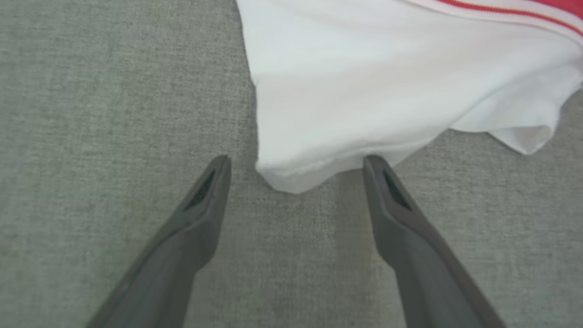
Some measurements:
I'd like the distance from the camera to the point at (250, 311). No need to be exact. Tell me briefly.
Around 10 cm.
How much distance separates the camera from the point at (545, 101)? No need to be exact. Answer in a sentence.
It's 11 cm away.
distance from camera to the point at (221, 288)? No need to be exact. Tell me briefly.
Estimated at 10 cm.
Depth to the point at (305, 324), please. No need to be exact. Tell me briefly.
10 cm, roughly.
